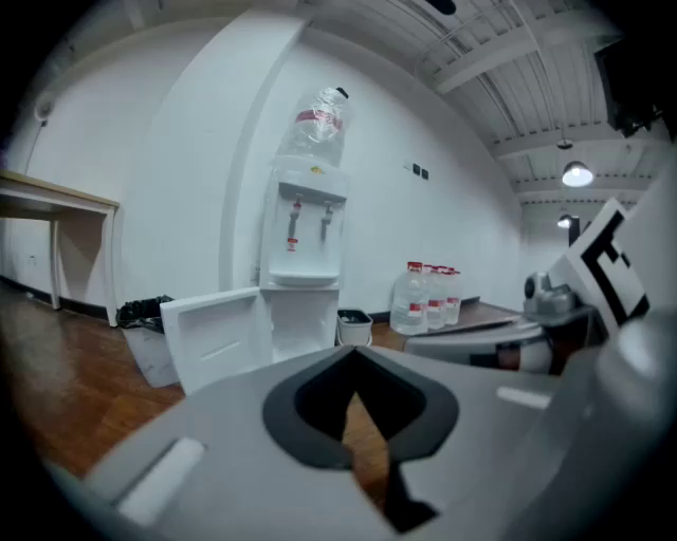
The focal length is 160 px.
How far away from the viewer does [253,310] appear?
1.505 feet

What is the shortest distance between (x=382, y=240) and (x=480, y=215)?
182.2 centimetres

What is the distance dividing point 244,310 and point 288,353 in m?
0.239

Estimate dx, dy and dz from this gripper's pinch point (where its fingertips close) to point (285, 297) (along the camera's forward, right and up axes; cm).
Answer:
(39.7, -19.9, -4.1)

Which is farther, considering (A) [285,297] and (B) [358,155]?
(B) [358,155]

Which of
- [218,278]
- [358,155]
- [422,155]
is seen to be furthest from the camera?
[422,155]

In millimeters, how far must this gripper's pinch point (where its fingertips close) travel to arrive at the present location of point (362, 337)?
700

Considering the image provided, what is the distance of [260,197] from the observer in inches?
30.17

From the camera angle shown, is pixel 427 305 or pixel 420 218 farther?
pixel 420 218

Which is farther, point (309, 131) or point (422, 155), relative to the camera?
point (422, 155)

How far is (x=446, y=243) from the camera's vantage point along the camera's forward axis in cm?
143.2

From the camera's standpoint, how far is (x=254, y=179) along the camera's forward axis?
0.738 m

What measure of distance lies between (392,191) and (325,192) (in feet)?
2.695

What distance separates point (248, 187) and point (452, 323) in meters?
1.788

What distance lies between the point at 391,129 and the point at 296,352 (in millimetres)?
1683

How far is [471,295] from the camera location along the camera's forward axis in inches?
70.53

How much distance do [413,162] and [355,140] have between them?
0.561 metres

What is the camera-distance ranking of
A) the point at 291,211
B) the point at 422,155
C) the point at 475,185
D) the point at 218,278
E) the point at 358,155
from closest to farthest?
the point at 291,211
the point at 218,278
the point at 358,155
the point at 422,155
the point at 475,185

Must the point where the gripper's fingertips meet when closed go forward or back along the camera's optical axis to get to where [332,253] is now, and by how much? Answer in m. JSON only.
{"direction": "forward", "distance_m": 0.457}

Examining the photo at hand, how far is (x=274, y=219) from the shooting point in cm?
45.4

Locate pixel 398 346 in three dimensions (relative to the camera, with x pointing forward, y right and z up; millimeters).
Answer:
(870, 333, -461)

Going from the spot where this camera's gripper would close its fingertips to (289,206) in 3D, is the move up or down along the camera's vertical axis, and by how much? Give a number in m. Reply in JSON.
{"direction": "up", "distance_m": 0.258}

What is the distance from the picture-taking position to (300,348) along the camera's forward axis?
55.5cm

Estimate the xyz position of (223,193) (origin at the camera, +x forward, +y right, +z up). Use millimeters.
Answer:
(511, -472, 300)

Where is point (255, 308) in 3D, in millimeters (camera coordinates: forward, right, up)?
(461, -277, -124)

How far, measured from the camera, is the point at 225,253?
0.625m

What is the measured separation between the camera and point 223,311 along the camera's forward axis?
0.360 meters
